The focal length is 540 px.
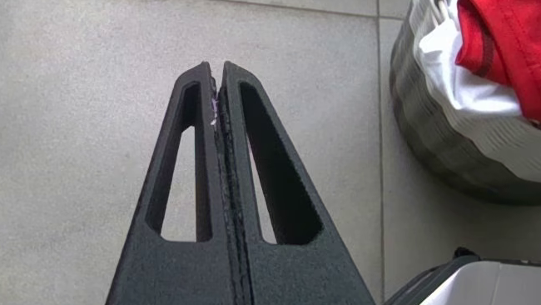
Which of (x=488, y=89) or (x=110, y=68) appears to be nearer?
(x=488, y=89)

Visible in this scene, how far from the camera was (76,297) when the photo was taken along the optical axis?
0.651 metres

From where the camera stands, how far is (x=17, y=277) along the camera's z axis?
0.642m

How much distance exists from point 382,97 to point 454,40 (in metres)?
0.373

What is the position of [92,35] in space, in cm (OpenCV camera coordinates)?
(-25.9, -17.0, 74.6)

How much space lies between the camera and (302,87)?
78.5 centimetres

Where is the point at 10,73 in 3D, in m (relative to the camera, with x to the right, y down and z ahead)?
(-0.368, -0.110, 0.707)

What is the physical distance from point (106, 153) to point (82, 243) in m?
0.121

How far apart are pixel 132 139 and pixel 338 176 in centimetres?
28.1

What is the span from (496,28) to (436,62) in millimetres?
47

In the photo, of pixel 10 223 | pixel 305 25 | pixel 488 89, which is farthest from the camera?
pixel 305 25

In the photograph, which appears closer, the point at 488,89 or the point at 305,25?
the point at 488,89

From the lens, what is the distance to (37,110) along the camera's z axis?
2.302 ft

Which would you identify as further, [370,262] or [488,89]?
[370,262]

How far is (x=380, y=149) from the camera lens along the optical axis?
781mm

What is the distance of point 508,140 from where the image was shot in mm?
497

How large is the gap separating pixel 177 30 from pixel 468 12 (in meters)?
0.447

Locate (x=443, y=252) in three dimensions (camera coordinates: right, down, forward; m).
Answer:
(0.212, 0.125, 0.753)

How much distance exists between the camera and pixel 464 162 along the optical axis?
0.615m

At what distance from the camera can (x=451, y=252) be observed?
0.758 m

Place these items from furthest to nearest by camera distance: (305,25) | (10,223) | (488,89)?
(305,25) > (10,223) > (488,89)

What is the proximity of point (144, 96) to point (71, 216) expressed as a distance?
19.1 centimetres

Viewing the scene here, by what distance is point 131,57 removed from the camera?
749 millimetres
